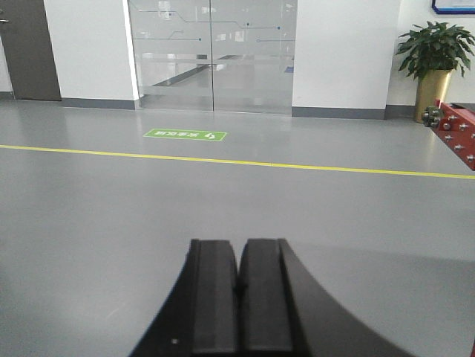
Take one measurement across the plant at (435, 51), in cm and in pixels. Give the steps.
Actual span ≈ 43.7 cm
Opposite edges: (435, 22), (435, 69)
Apparent span = 69 − 22 = 47 px
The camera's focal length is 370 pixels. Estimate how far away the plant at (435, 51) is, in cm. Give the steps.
Depth = focal length × actual span / apparent span = 370 × 43.7 / 47 = 344.0 cm
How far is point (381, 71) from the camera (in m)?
3.541
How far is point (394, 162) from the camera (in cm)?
261.3
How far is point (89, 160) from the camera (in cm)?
274.8
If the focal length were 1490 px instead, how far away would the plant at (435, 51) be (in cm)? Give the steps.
Depth = focal length × actual span / apparent span = 1490 × 43.7 / 47 = 1385.4 cm
